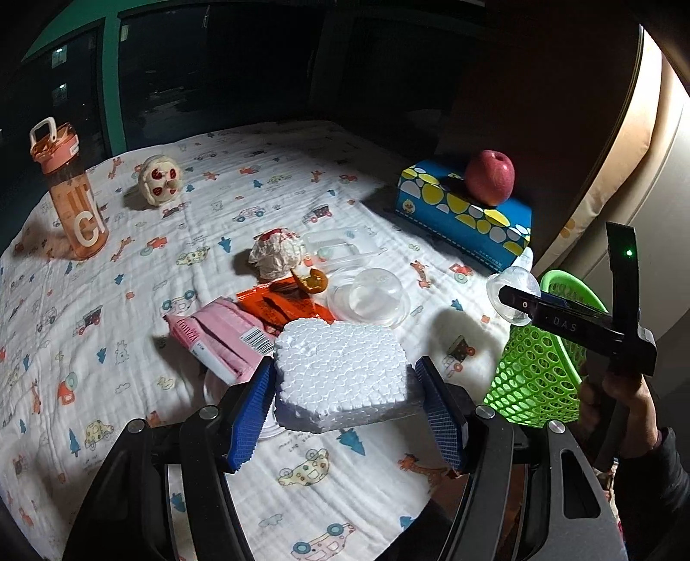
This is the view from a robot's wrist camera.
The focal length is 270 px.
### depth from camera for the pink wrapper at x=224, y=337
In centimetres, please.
20.6 centimetres

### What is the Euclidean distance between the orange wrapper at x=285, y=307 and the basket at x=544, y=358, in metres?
0.333 metres

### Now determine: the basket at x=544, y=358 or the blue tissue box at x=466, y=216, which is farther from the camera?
The blue tissue box

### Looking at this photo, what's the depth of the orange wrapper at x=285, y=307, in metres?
0.252 metres

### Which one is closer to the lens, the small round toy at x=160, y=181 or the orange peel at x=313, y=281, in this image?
The orange peel

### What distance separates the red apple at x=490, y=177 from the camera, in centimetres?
30.4 centimetres

